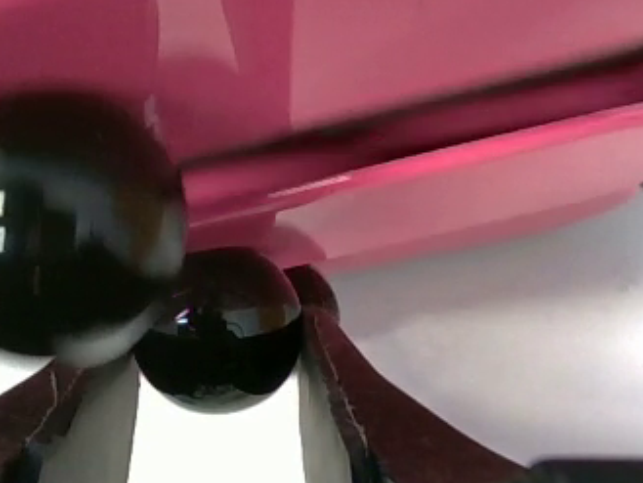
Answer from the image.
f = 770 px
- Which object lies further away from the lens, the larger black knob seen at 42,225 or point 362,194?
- Point 362,194.
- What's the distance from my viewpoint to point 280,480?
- 0.218 metres.
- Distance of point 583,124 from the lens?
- 0.110 metres.
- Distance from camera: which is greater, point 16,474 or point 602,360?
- Point 602,360.
